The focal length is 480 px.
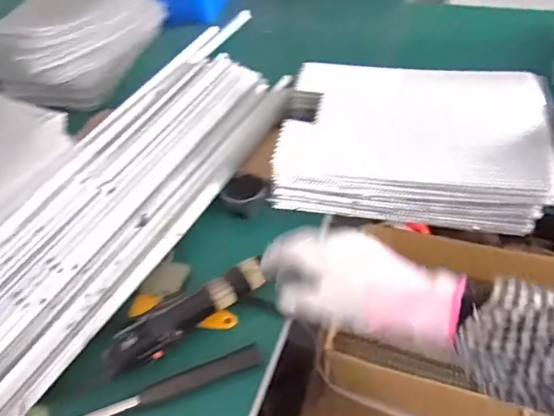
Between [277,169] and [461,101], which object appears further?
[461,101]

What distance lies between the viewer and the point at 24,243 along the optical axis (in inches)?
22.74

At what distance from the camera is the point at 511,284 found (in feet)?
1.26

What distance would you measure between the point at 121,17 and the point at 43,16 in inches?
5.23

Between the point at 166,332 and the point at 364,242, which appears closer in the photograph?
the point at 364,242

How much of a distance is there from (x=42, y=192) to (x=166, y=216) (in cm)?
15.9

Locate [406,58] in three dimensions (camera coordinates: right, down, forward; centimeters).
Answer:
(24.2, -27.8, 90.5)

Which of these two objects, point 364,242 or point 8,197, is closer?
point 364,242

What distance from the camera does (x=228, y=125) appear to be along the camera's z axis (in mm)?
709

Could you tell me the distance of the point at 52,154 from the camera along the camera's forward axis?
0.64 m

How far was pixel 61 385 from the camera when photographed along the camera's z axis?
1.669 ft

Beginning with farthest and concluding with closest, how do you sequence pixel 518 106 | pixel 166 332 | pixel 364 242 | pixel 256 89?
pixel 256 89
pixel 518 106
pixel 166 332
pixel 364 242

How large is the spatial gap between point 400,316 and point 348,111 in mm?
361

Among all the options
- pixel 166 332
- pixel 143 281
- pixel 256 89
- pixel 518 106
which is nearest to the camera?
pixel 166 332

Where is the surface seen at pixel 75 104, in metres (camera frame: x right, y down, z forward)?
(-0.366, -0.188, 0.875)

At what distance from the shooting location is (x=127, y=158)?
0.68m

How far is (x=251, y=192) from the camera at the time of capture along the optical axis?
67.2 centimetres

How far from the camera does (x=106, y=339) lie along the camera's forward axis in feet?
1.79

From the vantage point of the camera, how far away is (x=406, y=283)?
0.40m

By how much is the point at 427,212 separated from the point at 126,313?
0.40m

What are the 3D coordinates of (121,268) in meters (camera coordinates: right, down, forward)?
(-0.190, 0.074, 0.587)

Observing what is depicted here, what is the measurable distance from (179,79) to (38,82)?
0.857 ft

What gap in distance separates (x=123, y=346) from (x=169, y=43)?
0.72 meters
